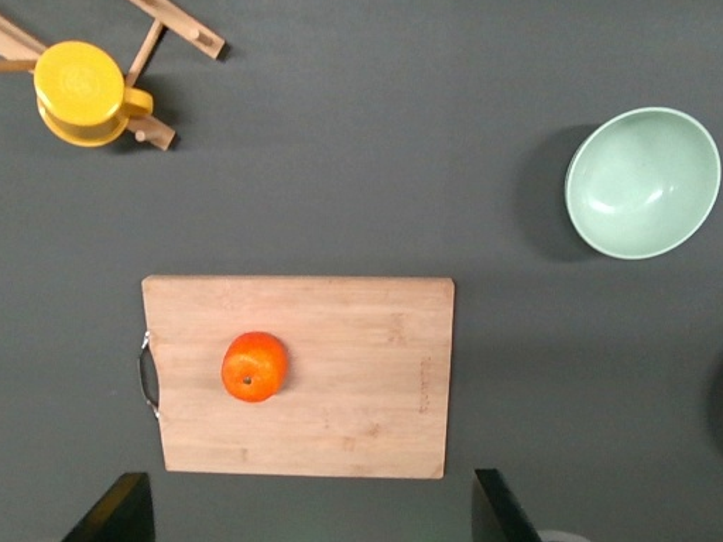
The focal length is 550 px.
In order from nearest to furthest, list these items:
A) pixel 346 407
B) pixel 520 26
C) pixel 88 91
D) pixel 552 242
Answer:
pixel 88 91, pixel 520 26, pixel 552 242, pixel 346 407

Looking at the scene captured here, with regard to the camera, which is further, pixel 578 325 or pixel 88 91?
pixel 578 325

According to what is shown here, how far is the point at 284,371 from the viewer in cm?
56.6

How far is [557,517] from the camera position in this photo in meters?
0.649

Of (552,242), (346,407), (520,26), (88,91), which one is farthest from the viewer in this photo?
(346,407)

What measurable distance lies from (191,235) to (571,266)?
1.315 feet

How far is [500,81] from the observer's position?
1.757 ft

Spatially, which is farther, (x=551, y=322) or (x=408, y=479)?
(x=408, y=479)

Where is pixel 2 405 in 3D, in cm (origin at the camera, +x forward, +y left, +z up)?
(63.6, 43.3, -16.2)

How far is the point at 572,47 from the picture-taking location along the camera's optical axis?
0.526 metres

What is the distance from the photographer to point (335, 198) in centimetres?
56.7

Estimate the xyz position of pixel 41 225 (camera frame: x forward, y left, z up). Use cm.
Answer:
(58.1, 34.5, 4.9)

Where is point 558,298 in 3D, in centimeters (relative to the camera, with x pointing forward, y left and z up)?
(58.5, -20.9, -3.0)

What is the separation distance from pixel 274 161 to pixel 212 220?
0.300 feet

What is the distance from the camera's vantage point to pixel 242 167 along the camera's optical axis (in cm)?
56.1

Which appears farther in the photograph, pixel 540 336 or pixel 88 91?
pixel 540 336

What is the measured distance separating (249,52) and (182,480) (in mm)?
495

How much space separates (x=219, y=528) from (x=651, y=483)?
1.731ft

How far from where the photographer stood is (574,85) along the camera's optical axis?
534mm

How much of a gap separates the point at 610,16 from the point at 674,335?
13.01 inches

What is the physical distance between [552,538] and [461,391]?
231mm

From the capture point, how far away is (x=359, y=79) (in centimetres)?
53.8

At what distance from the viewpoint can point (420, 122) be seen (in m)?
0.546
